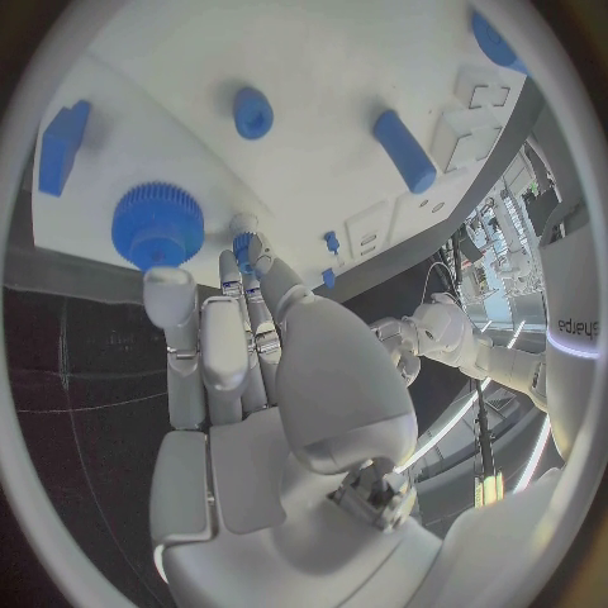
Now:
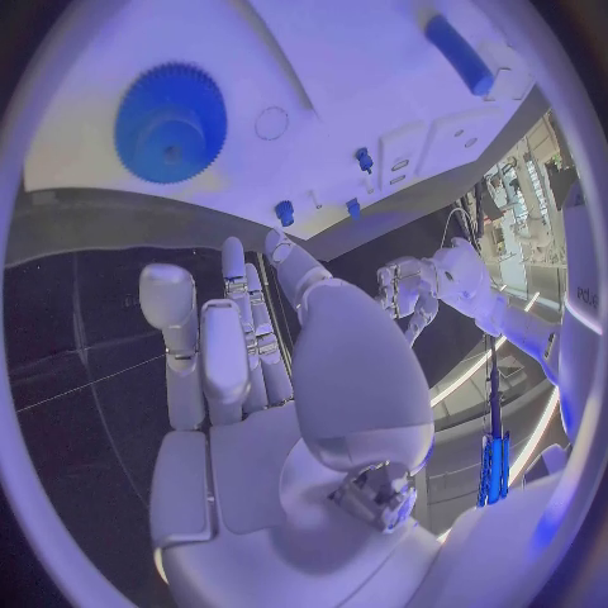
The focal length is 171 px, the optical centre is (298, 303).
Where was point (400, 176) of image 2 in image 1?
[371, 248]
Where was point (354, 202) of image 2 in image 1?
[328, 271]
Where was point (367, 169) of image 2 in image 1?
[334, 250]
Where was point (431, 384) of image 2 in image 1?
[422, 429]
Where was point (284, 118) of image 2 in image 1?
[252, 219]
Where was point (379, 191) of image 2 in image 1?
[352, 261]
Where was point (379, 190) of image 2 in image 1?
[352, 260]
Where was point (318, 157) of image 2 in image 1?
[287, 244]
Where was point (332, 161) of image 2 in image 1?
[301, 245]
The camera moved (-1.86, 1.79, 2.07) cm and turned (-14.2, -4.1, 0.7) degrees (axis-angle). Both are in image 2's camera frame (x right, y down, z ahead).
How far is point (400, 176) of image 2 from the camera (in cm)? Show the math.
Same point in image 1: (371, 248)
Lens distortion: too large to triangulate
Depth ≈ 19.1 cm
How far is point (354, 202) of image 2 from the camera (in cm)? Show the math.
Same point in image 1: (328, 271)
Lens distortion: too large to triangulate
Depth ≈ 24.2 cm
